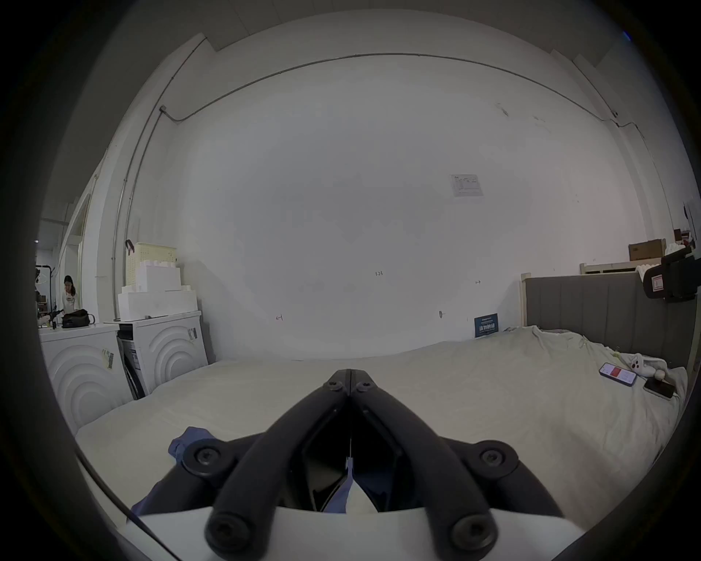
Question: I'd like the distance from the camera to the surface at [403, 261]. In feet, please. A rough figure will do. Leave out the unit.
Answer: 4

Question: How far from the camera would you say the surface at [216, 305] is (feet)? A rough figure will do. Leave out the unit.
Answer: 4

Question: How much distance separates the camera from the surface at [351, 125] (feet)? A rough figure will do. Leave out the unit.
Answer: 4

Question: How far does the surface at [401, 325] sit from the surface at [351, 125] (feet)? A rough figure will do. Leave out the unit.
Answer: 5

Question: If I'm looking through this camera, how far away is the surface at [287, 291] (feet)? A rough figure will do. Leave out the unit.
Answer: 4

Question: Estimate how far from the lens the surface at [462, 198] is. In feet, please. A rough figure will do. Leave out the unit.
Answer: 4

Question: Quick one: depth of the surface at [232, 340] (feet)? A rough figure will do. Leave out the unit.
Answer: 4

